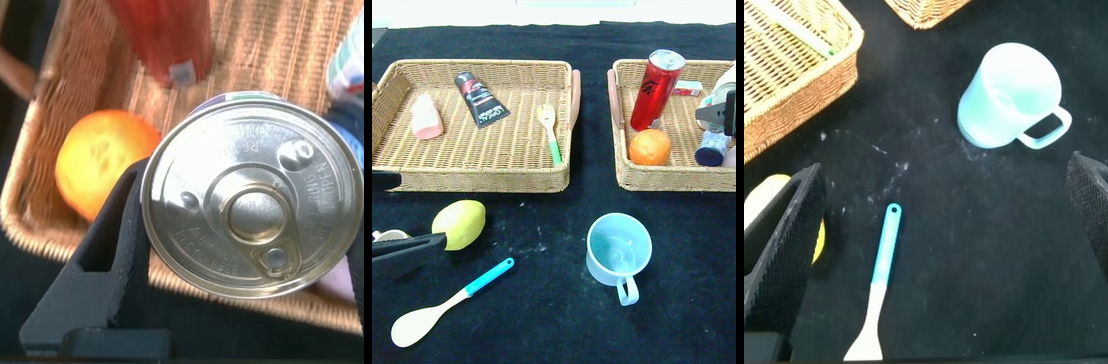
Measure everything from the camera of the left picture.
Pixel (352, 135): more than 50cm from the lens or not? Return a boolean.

false

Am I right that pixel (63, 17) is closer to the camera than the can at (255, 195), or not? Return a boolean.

false

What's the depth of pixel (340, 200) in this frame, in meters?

0.088m

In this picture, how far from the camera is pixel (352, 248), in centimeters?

9.7cm

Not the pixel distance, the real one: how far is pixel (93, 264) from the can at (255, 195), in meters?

0.047m

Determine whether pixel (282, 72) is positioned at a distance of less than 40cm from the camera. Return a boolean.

true

